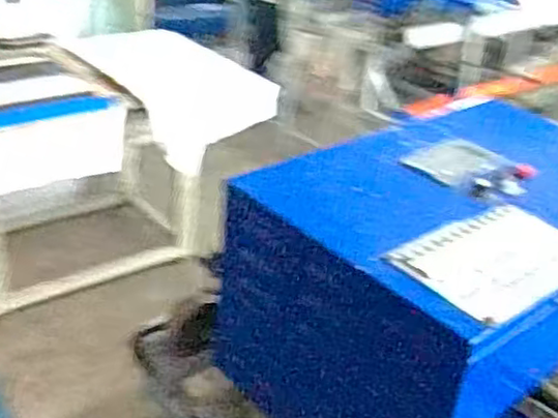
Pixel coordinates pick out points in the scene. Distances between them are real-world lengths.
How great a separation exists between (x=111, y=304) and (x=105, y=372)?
31.6 centimetres

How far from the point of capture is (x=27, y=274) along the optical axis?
2493 mm

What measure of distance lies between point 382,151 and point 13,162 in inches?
40.01

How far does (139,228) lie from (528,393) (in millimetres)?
1805

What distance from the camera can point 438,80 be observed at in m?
2.853

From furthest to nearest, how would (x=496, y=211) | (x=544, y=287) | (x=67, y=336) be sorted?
(x=67, y=336), (x=496, y=211), (x=544, y=287)

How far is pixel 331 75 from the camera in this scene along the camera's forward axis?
2880mm

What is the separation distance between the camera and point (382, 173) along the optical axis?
95.2 cm

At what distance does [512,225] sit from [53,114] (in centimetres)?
119.2

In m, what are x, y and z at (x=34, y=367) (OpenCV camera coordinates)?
(-0.702, 0.457, 1.985)

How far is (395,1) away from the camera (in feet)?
8.822

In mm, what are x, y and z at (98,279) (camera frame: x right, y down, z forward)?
(-600, 236, 2308)

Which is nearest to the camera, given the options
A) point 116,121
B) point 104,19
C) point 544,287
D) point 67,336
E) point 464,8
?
point 544,287

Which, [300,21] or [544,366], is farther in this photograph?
[300,21]

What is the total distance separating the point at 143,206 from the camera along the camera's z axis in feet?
8.169

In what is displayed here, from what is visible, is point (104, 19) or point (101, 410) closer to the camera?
point (101, 410)

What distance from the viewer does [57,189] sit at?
2509 millimetres

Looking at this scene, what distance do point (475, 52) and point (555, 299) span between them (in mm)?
2201

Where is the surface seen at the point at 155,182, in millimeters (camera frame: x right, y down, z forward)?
(-452, -97, 2546)

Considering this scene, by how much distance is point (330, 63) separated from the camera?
9.424ft

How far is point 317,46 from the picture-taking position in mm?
2873

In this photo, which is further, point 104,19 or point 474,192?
point 104,19

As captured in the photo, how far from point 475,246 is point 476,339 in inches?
6.03
